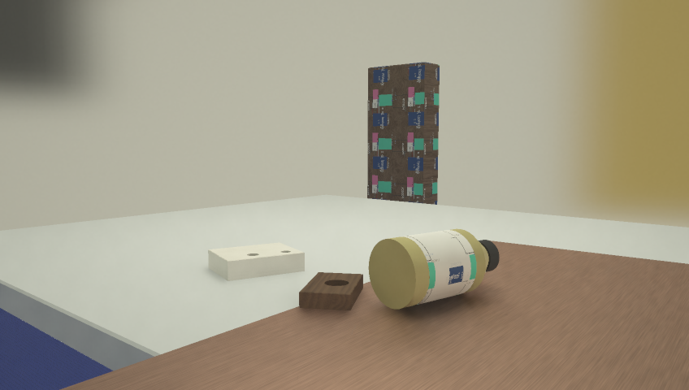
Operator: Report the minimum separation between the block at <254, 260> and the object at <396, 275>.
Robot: 4.9 in
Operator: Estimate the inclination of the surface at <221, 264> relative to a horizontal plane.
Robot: 90 degrees
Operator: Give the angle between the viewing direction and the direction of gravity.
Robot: 84 degrees
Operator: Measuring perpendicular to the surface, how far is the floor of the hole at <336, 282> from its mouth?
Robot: 0.2 in
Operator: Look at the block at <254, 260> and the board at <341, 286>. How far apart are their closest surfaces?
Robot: 2.4 in
